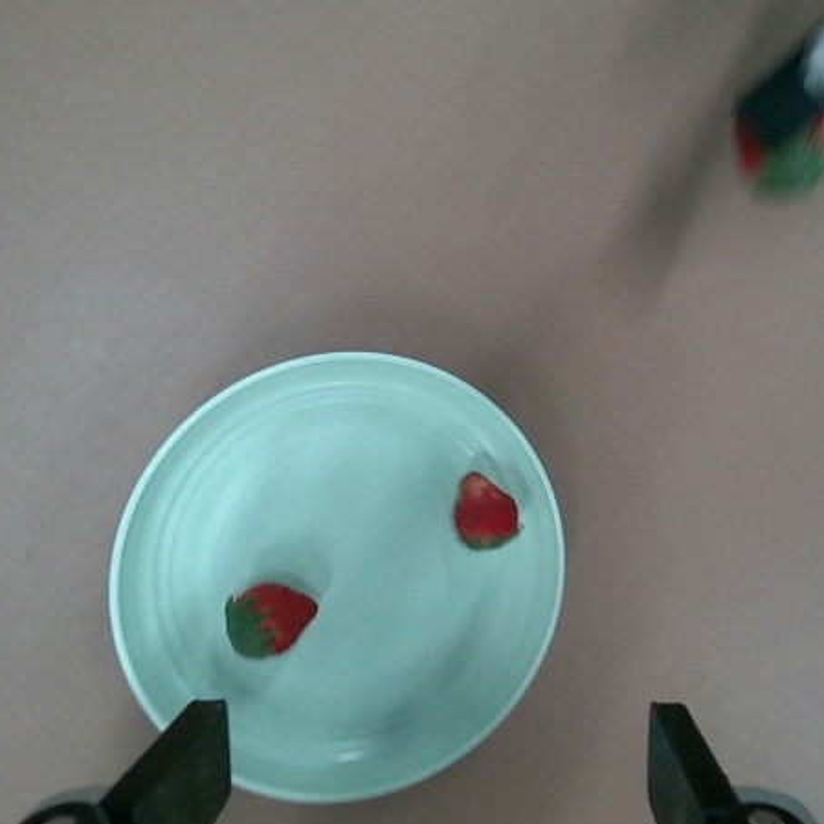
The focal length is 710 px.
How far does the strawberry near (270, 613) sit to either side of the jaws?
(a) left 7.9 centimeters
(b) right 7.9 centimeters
(a) left 7.9 centimeters
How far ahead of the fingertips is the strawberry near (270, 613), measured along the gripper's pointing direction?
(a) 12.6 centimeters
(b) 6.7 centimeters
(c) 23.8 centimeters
(a) 12.6 centimeters
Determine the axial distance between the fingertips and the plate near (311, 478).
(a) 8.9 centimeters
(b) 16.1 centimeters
(b) 16.1 centimeters
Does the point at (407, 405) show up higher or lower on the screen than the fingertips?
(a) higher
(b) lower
(a) higher
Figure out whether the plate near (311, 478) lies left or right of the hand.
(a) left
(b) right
(a) left
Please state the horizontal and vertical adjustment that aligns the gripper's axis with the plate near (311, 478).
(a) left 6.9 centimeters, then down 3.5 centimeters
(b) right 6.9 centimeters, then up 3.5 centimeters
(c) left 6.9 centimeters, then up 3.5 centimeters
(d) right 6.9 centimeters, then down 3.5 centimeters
(c) left 6.9 centimeters, then up 3.5 centimeters
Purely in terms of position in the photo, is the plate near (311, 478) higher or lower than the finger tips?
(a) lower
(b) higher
(b) higher
